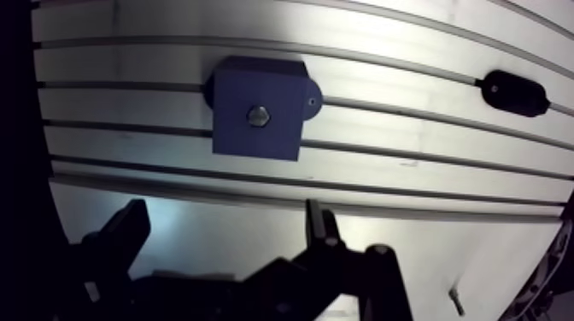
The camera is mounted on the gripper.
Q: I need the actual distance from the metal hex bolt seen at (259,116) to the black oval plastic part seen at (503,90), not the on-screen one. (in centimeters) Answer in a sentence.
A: They're about 27.3 cm apart.
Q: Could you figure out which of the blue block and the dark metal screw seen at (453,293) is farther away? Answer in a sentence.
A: The dark metal screw is deeper.
